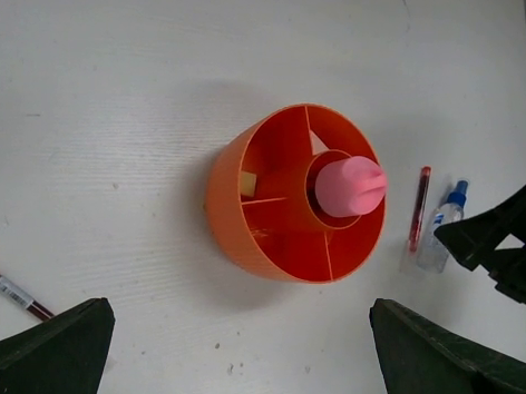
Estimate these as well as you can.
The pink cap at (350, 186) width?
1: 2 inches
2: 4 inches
1
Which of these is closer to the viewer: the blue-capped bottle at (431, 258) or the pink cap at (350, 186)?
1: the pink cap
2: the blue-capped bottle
1
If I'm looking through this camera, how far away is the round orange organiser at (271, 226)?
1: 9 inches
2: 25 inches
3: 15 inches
3
